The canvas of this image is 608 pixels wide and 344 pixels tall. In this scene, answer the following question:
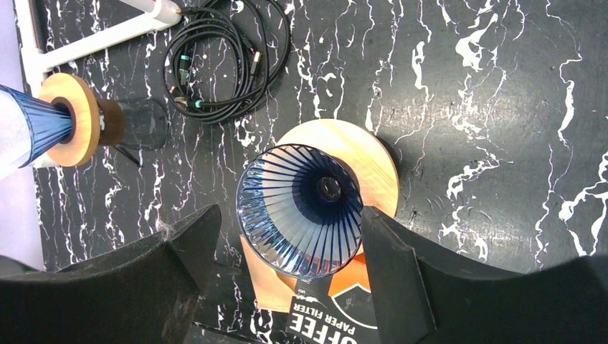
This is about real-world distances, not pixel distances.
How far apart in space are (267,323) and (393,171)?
1.176 feet

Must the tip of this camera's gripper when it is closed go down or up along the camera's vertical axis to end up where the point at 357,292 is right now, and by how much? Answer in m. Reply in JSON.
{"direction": "down", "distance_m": 0.118}

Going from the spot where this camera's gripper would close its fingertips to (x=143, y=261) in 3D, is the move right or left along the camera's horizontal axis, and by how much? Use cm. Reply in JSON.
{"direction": "left", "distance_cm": 3.4}

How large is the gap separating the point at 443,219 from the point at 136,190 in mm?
512

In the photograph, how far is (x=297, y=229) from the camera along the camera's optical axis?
0.26 m

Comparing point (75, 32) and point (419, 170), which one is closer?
point (419, 170)

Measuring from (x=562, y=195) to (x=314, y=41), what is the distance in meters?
0.33

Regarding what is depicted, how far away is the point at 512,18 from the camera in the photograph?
1.038 feet

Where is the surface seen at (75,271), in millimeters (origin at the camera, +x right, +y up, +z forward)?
(-53, -22, 72)

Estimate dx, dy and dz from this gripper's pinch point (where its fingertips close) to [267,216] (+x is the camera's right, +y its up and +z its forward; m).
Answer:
(-0.022, -0.015, 0.102)

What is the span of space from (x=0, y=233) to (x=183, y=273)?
860 mm

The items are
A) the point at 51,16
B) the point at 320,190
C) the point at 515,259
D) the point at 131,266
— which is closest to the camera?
the point at 131,266

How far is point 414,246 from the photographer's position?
0.303ft

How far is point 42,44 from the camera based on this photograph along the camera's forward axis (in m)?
0.62

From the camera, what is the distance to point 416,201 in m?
0.37

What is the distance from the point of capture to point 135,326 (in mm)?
74

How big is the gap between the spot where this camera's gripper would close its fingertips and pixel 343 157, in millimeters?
118

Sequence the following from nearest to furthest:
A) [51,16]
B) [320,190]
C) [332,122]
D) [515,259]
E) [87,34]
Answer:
[332,122] < [320,190] < [515,259] < [87,34] < [51,16]

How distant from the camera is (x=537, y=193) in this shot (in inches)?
12.75

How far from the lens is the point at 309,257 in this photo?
230mm

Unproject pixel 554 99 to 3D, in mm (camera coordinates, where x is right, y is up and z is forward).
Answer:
(252, 76, 310)

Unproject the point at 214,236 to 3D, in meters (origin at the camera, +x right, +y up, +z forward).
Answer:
(-0.041, -0.028, 0.142)

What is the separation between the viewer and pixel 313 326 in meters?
0.39

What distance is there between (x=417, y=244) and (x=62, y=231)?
2.676ft

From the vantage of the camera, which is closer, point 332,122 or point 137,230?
point 332,122
